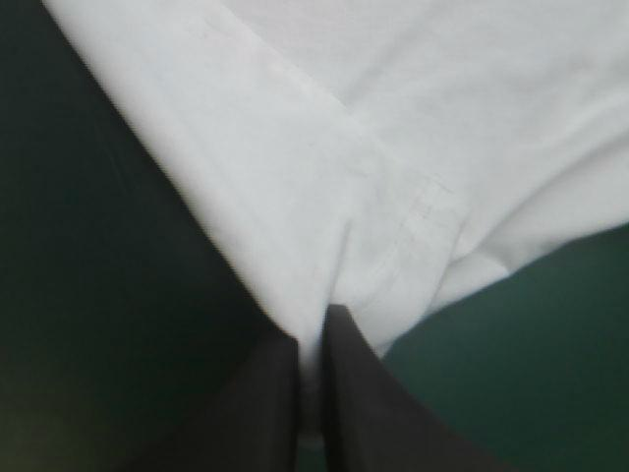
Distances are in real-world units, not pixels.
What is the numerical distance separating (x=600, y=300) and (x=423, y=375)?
85 mm

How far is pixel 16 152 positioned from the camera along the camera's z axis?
19.6 centimetres

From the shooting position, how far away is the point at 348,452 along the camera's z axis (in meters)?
0.062

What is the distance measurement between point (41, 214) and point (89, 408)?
7.6 cm

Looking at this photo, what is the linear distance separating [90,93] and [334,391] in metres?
0.172

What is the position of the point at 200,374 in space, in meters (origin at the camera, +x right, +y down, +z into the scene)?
(-0.042, 0.063, 0.189)

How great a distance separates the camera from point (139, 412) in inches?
7.25

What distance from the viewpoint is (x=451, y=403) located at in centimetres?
19.7

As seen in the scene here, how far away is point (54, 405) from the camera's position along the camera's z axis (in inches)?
7.14

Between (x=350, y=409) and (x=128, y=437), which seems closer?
(x=350, y=409)

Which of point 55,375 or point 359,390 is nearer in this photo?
point 359,390

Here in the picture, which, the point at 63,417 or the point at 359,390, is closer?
the point at 359,390

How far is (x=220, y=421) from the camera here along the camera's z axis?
0.070 meters

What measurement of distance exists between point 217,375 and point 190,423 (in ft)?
0.410

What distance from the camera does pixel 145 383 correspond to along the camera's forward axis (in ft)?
0.611

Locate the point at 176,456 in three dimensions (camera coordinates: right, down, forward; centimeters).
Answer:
(-1.6, 3.0, 6.0)

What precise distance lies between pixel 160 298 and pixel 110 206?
0.042 meters

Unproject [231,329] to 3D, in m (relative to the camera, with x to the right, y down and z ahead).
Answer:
(-0.031, 0.047, 0.192)

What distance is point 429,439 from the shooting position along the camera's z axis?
0.065 m

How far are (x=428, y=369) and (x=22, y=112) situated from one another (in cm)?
19.5

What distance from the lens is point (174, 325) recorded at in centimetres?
19.1
